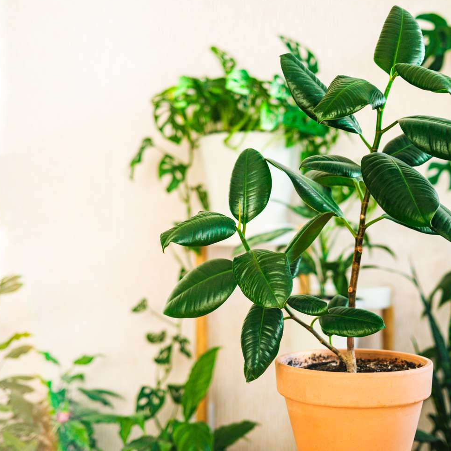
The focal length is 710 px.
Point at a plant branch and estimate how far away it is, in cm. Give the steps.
Pixel: (315, 334)
Endpoints: (284, 307), (344, 359)
Span in pixels = √((344 - 284)² + (359 - 307)²) = 79 px
Physical span ≈ 9.5 cm
Distance = focal length · physical span / span in pixels = 710 · 9.5 / 79 = 85.4 cm
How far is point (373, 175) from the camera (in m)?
0.736
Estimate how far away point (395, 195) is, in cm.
71.2
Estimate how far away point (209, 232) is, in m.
0.778
